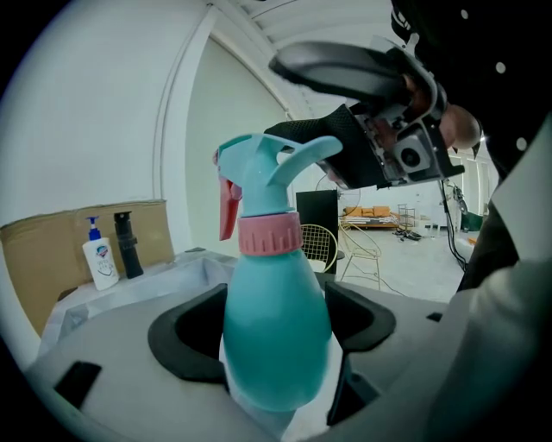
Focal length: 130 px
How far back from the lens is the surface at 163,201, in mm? 380 mm
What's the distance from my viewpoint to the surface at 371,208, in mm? 3910 mm
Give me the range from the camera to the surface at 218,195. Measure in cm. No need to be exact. 87 cm
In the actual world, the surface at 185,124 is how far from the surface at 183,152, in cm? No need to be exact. 13 cm
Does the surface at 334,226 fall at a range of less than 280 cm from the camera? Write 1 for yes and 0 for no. 1
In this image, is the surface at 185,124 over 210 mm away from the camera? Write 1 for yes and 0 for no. 1
